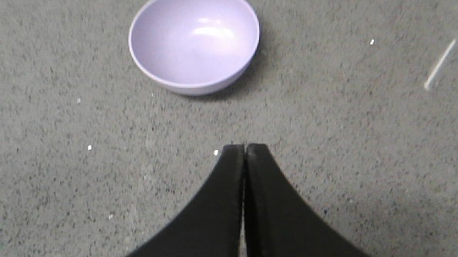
Prompt: fingertips to the lavender bowl under 70 cm?
a) Yes
b) No
Response: a

